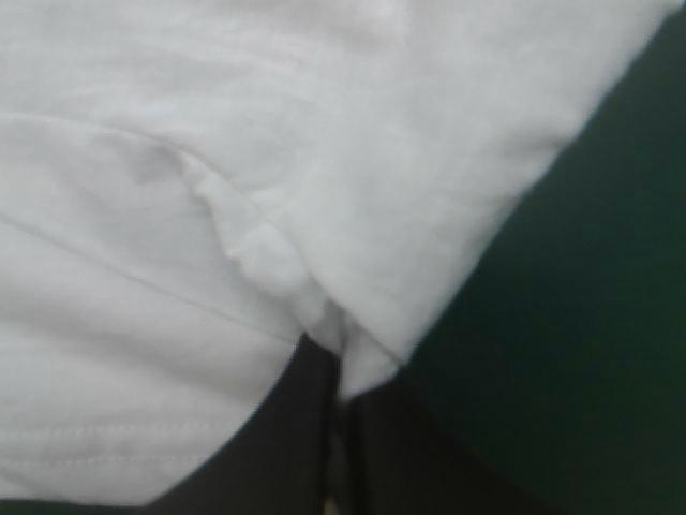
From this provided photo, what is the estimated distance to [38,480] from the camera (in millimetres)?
120

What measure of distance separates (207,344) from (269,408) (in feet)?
0.127

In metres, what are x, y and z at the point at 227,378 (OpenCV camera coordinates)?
(-0.025, 0.033, 0.120)

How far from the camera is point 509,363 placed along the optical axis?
11.7 centimetres

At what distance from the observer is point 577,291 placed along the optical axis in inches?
4.43

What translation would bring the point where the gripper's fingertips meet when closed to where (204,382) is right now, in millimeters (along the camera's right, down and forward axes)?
(-32, 3, 1)

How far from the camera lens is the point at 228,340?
11.9 cm

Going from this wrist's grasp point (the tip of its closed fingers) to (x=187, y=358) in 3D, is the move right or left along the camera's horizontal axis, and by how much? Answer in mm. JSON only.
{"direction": "left", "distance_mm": 36}

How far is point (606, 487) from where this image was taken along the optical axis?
12.4 cm

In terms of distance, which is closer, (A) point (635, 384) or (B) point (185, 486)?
(B) point (185, 486)

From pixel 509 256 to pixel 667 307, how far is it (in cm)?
3.5

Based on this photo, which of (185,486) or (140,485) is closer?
(185,486)

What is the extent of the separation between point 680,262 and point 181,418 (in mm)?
112

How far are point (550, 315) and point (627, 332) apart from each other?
0.055 ft

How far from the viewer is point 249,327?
11.9 cm

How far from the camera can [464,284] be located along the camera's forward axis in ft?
0.375

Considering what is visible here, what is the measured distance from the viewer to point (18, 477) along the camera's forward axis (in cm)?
12.0

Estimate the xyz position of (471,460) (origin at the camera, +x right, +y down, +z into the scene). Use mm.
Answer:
(17, 30, 70)

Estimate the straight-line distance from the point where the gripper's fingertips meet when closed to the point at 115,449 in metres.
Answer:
0.055

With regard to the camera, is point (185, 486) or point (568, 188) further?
point (568, 188)

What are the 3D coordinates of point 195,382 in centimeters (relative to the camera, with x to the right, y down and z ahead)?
(-3.2, 3.4, 12.1)

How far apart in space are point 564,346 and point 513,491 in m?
0.060

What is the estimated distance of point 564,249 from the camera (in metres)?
0.111
